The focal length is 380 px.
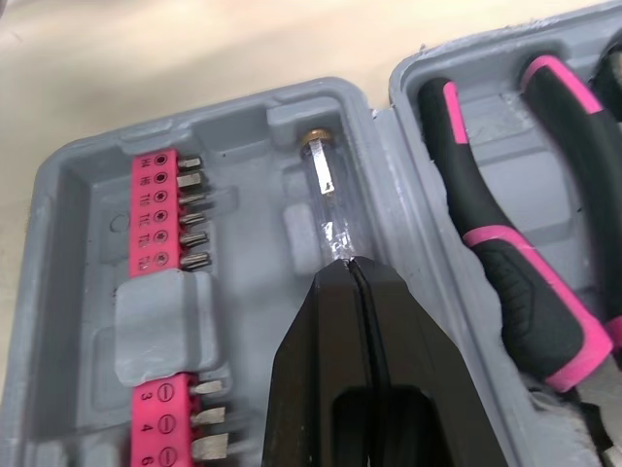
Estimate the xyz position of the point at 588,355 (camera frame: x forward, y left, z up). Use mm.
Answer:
(88, -64, -29)

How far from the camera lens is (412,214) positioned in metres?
0.11

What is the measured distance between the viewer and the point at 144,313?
109mm

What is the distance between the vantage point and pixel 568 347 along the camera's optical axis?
9.0 centimetres

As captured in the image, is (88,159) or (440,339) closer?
(440,339)

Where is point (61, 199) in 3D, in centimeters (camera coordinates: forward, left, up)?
(13.1, 8.7, 1.1)

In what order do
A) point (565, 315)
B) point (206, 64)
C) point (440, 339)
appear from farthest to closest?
point (206, 64), point (565, 315), point (440, 339)

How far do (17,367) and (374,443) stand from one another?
0.10 m

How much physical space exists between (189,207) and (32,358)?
6.2cm

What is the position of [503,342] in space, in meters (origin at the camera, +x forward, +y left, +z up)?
(0.097, -0.048, -0.028)

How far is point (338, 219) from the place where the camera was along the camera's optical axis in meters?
0.12

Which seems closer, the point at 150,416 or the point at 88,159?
the point at 150,416

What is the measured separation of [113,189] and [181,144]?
0.03 metres

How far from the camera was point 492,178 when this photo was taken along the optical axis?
0.397 feet

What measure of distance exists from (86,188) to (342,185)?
0.10m

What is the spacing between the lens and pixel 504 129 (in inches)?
5.13

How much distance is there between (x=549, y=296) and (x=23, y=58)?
0.25 m

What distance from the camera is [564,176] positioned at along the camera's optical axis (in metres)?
0.12

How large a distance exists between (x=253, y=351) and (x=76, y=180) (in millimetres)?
92

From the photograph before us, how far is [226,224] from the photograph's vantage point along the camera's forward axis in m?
0.13

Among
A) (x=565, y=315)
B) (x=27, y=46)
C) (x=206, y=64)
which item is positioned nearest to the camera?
(x=565, y=315)

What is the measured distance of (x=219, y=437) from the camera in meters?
0.10

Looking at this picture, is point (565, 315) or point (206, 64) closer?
point (565, 315)
